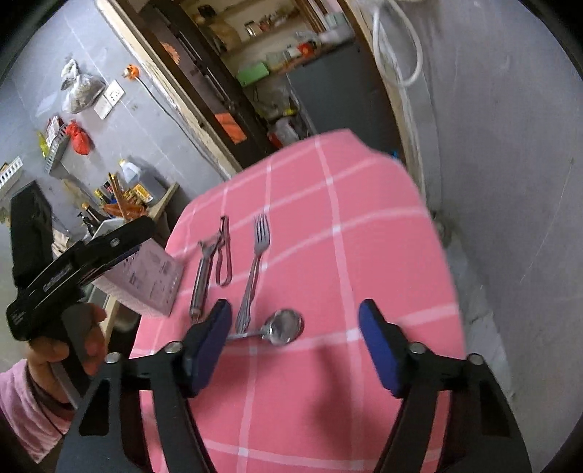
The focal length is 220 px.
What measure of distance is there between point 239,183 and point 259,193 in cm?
7.8

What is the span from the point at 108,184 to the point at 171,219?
0.378 meters

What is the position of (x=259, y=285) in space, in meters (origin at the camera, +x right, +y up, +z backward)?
(-0.038, -0.045, -0.251)

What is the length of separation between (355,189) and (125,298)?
1.175 feet

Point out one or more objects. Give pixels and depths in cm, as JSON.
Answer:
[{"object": "spoon", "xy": [282, 327], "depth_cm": 19.2}, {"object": "fork", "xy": [255, 269], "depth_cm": 26.9}]

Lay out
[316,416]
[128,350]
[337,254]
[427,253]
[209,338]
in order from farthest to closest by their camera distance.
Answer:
[128,350], [337,254], [427,253], [316,416], [209,338]

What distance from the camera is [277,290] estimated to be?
231mm

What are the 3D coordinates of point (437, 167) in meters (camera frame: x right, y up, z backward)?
(0.613, 0.332, -0.777)

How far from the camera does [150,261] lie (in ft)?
1.000

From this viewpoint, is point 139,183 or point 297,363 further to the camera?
point 139,183

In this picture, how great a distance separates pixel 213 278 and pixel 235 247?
5.7cm

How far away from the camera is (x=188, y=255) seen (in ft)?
1.288

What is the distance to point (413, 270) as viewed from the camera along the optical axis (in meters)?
0.166

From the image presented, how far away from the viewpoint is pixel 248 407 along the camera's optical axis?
0.160 m

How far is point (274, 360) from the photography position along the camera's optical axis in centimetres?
18.2

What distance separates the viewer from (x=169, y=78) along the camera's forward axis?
0.540m

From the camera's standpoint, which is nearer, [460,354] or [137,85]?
[460,354]

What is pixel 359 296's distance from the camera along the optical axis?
0.178 meters
